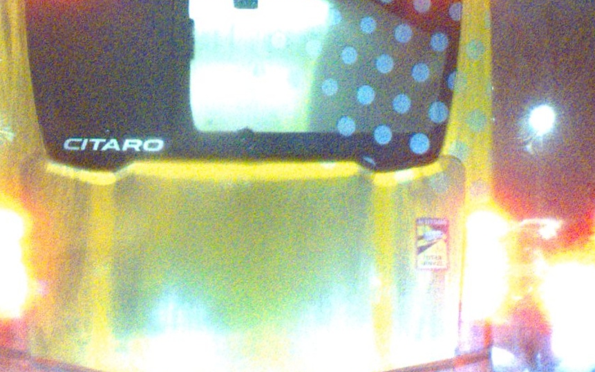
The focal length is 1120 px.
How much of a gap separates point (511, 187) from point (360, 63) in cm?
92

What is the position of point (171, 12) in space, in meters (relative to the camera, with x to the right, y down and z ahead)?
(-0.60, -0.79, 5.34)

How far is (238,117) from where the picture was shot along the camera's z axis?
17.6ft

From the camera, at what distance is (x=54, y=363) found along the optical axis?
5311 mm

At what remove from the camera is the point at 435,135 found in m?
5.48

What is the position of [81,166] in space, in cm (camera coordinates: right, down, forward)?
(-106, -9, 549)

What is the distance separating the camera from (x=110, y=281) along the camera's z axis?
533 centimetres

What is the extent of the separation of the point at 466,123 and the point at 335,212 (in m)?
0.76

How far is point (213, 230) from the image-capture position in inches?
210

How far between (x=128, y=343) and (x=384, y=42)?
72.8 inches

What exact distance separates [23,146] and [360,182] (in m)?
1.63

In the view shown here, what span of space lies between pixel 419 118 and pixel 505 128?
1.42 ft

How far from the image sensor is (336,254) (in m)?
5.40

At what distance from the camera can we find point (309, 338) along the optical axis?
5.34 meters

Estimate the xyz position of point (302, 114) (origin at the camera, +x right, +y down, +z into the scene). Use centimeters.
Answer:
(2, -33, 541)

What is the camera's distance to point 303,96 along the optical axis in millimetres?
5389

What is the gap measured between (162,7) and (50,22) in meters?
0.54

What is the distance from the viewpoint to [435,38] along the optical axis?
545cm
